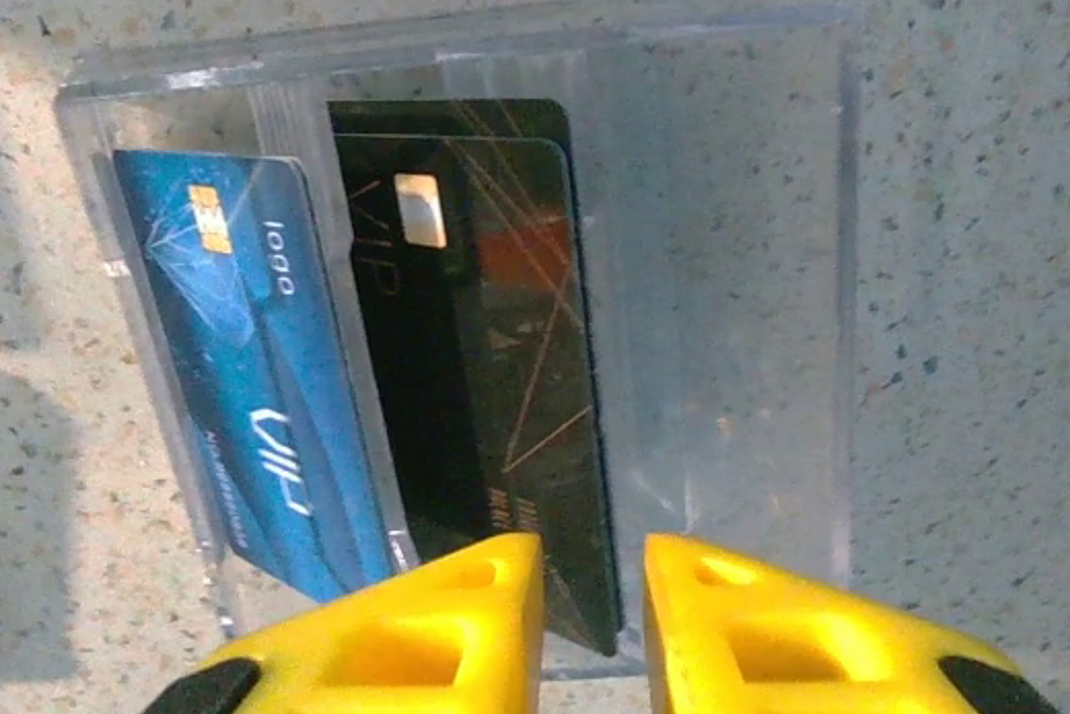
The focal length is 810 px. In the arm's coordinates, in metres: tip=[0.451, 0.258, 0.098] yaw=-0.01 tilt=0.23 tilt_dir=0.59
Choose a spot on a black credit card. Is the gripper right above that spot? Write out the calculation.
Black credit card: pixel (486, 369)
Spot straight below the gripper: (555, 450)
Gap right in the image ≈ -0.009 m
Gap up in the image ≈ 0.010 m
Image right, in the arm's axes = (cos(yaw), sin(yaw)) = (cos(-0.01), sin(-0.01)) = (1.000, -0.010)
Image up, in the arm's axes = (-sin(yaw), cos(yaw)) = (0.010, 1.000)
Move = gap right × image right + gap up × image up = -0.009 × (1.000, -0.010) + 0.010 × (0.010, 1.000) = (-0.009, 0.010) m
Target = tip + move = (0.451, 0.258) + (-0.009, 0.010) = (0.442, 0.268) m
Distance to move = √((-0.009)² + 0.010²) = 0.013 m
Lined up (within 0.02 m)? 0.013 < 0.02, so yes
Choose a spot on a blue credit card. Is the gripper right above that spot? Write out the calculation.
Blue credit card: pixel (260, 369)
Spot straight below the gripper: (555, 450)
Gap right in the image ≈ -0.045 m
Gap up in the image ≈ 0.007 m
Image right, in the arm's axes = (cos(yaw), sin(yaw)) = (cos(-0.01), sin(-0.01)) = (1.000, -0.010)
Image up, in the arm's axes = (-sin(yaw), cos(yaw)) = (0.010, 1.000)
Move = gap right × image right + gap up × image up = -0.045 × (1.000, -0.010) + 0.007 × (0.010, 1.000) = (-0.045, 0.007) m
Target = tip + move = (0.451, 0.258) + (-0.045, 0.007) = (0.406, 0.265) m
Distance to move = √((-0.045)² + 0.007²) = 0.046 m
Lined up (within 0.02 m)? 0.046 ≥ 0.02, so no
